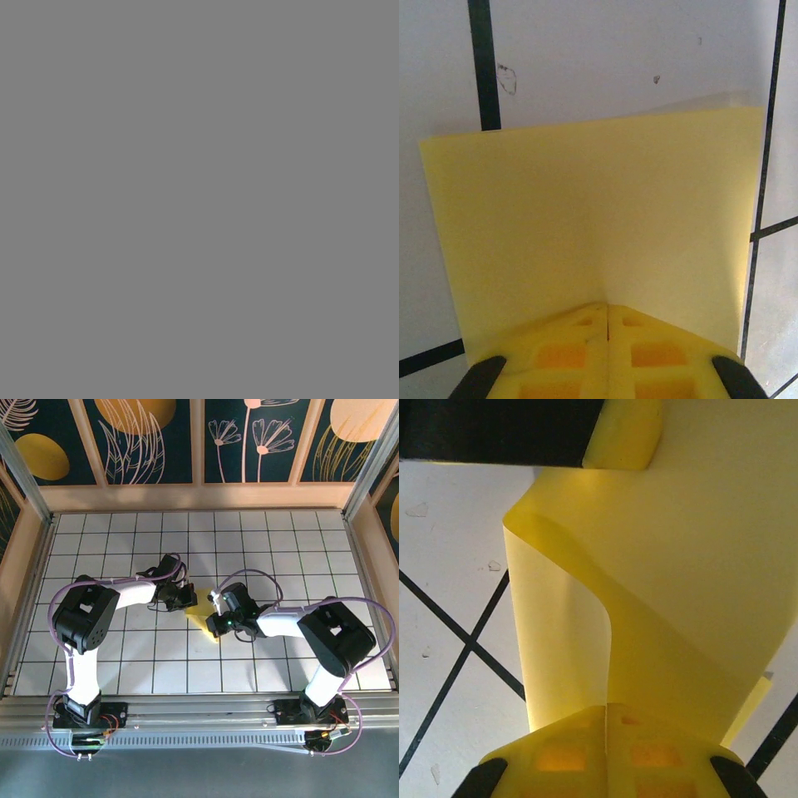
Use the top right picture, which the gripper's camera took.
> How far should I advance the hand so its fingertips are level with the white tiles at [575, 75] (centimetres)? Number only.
0.9
